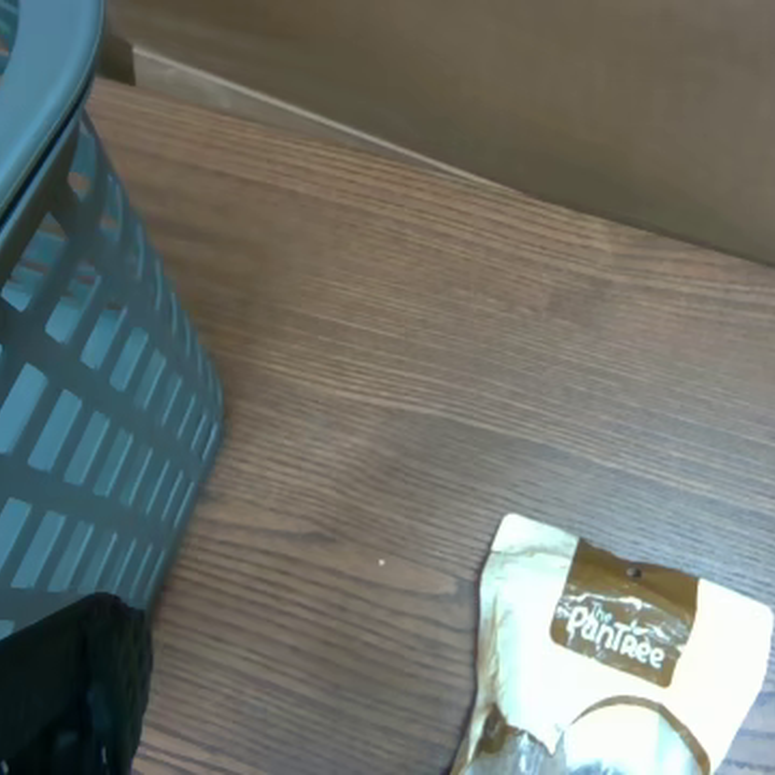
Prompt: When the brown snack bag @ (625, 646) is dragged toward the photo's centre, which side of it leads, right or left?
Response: Left.

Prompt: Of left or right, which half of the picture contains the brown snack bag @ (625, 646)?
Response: Right.

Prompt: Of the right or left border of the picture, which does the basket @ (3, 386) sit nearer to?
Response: Left.

